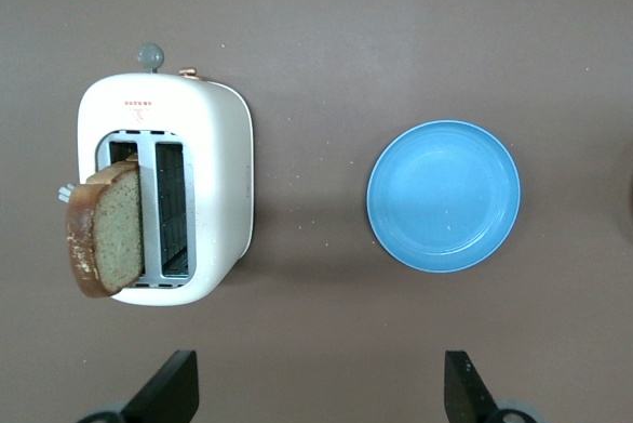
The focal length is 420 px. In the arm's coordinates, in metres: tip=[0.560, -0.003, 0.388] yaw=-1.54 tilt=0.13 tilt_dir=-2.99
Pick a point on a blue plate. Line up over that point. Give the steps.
Blue plate: pixel (445, 185)
Where the gripper would land: (336, 184)
Offset right in the picture ≈ 0.143 m
Offset up in the picture ≈ -0.003 m
Picture right, in the arm's axes = (cos(yaw), sin(yaw)) = (cos(-1.54), sin(-1.54)) = (0.031, -1.000)
Picture up, in the arm's axes = (-sin(yaw), cos(yaw)) = (1.000, 0.031)
Move = offset right * picture right + offset up * picture up = 0.143 * (0.031, -1.000) + (-0.003) * (1.000, 0.031) = (0.001, -0.143) m
Goal = tip + move = (0.560, -0.003) + (0.001, -0.143) = (0.561, -0.146) m
Distance to move = sqrt(0.001^2 + (-0.143)^2) = 0.143 m
Lined up to begin with (within 0.02 m)? 0.143 >= 0.02, so no
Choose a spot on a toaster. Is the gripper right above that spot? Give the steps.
Toaster: pixel (186, 124)
Where the gripper would land: (336, 184)
Offset right in the picture ≈ -0.131 m
Offset up in the picture ≈ 0.086 m
Picture right, in the arm's axes = (cos(yaw), sin(yaw)) = (cos(-1.54), sin(-1.54)) = (0.031, -1.000)
Picture up, in the arm's axes = (-sin(yaw), cos(yaw)) = (1.000, 0.031)
Move = offset right * picture right + offset up * picture up = -0.131 * (0.031, -1.000) + 0.086 * (1.000, 0.031) = (0.082, 0.134) m
Goal = tip + move = (0.560, -0.003) + (0.082, 0.134) = (0.642, 0.131) m
Distance to move = sqrt(0.082^2 + 0.134^2) = 0.157 m
Lined up (within 0.02 m)? 0.157 >= 0.02, so no
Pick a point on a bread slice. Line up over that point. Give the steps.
Bread slice: pixel (104, 207)
Where the gripper would land: (336, 184)
Offset right in the picture ≈ -0.182 m
Offset up in the picture ≈ 0.025 m (as if seen from straight overhead; perspective puts the point's pixel below the landing spot)
Picture right, in the arm's axes = (cos(yaw), sin(yaw)) = (cos(-1.54), sin(-1.54)) = (0.031, -1.000)
Picture up, in the arm's axes = (-sin(yaw), cos(yaw)) = (1.000, 0.031)
Move = offset right * picture right + offset up * picture up = -0.182 * (0.031, -1.000) + 0.025 * (1.000, 0.031) = (0.019, 0.183) m
Goal = tip + move = (0.560, -0.003) + (0.019, 0.183) = (0.579, 0.180) m
Distance to move = sqrt(0.019^2 + 0.183^2) = 0.184 m
Lined up to begin with (within 0.02 m)? 0.184 >= 0.02, so no
